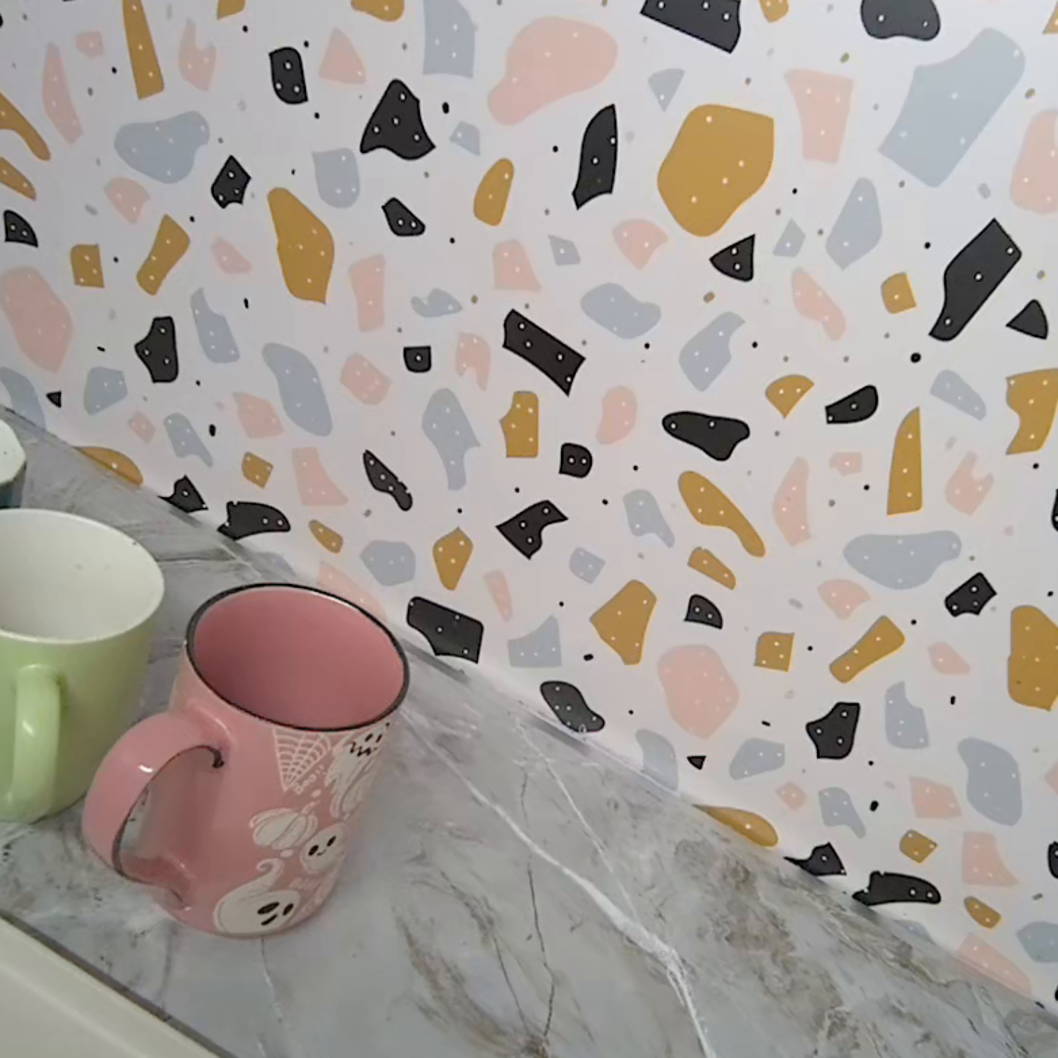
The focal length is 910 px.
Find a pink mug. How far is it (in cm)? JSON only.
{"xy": [251, 772], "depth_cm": 33.8}
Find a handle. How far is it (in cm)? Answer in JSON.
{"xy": [160, 738], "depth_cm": 31.2}
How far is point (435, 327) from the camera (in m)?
0.558
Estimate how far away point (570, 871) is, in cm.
50.5
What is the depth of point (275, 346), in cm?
58.5
